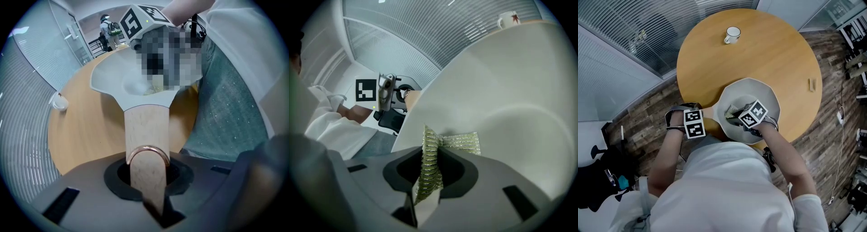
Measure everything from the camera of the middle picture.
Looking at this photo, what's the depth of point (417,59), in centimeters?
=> 67.0 cm
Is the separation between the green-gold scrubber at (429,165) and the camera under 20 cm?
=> Yes
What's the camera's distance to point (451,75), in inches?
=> 4.3 in
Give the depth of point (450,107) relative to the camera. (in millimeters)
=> 122 mm
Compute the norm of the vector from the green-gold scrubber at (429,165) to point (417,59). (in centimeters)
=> 94.0 cm
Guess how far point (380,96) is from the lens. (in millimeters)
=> 159 mm
